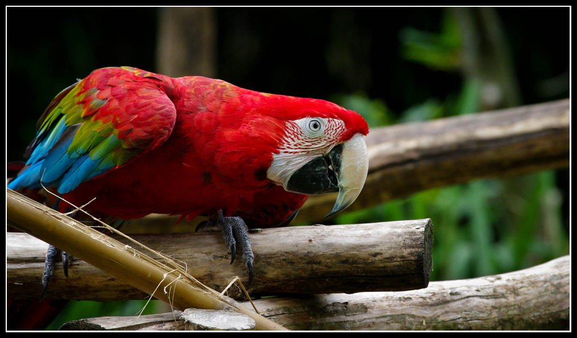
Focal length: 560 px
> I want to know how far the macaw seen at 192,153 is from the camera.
65.4 centimeters
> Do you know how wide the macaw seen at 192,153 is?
16.3 centimeters
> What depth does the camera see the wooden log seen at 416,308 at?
68.4 centimeters
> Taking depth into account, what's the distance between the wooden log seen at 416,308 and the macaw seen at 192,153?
32.9 centimeters
